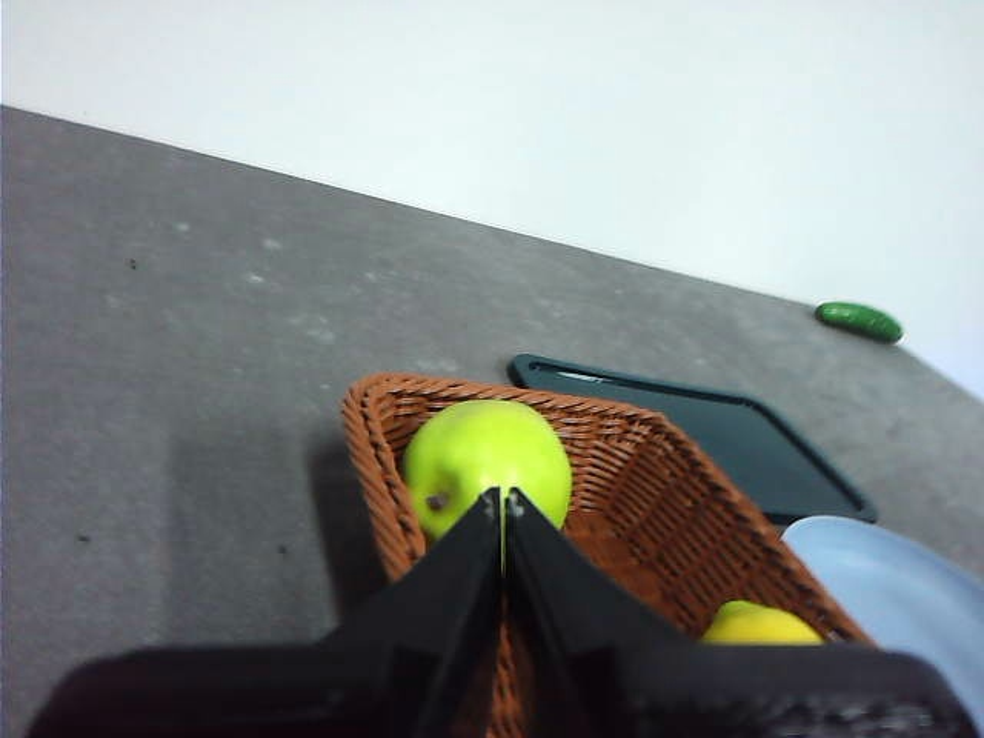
Prompt: displacement to the lemon at (760, 624), fingertip origin, gripper axes
No need to be exact.
Response: 0.10 meters right, 0.11 meters down and 0.10 meters forward, gripper frame.

Prompt: If the end effector travels 0.4 meters straight along where it's pointed, does it stop short of the basket at (646, 492)?
Response: No.

Prompt: Before grasping the basket at (646, 492), should you move the gripper right?
Response: Yes.

Prompt: What is the forward (approach-axis) distance from the jaw tips to the green apple at (485, 460)? No need to be exact.
Response: Around 0.12 meters forward.

Prompt: pointing line of jaws within 0.02 meters of the green apple at (485, 460)
Response: No.

